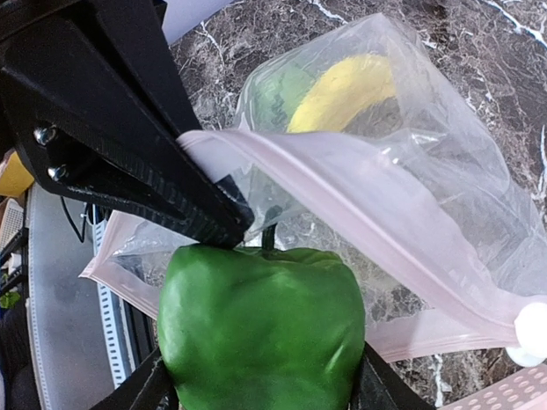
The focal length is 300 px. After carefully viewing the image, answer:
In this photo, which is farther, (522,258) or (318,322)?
(522,258)

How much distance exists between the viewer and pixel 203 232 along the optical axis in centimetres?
8.1

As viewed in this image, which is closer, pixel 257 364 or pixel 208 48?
pixel 257 364

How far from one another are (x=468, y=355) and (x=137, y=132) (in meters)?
0.30

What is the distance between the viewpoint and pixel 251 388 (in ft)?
0.24

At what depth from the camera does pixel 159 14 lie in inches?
3.76

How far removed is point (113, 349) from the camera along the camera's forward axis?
0.40m

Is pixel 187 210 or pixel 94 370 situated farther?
pixel 94 370

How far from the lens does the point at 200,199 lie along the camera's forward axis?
0.07 meters

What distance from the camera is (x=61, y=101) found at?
5.0cm

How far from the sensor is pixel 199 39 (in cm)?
48.2

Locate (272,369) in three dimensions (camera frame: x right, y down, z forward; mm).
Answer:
(0, 44, 73)

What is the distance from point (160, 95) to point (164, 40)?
0.70 inches

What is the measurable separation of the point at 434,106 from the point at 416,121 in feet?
0.10

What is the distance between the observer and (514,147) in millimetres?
230

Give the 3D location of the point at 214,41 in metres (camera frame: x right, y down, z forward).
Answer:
(-0.100, -0.281, 0.460)

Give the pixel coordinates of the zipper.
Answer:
[368, 212]

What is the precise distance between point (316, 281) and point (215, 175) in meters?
0.04
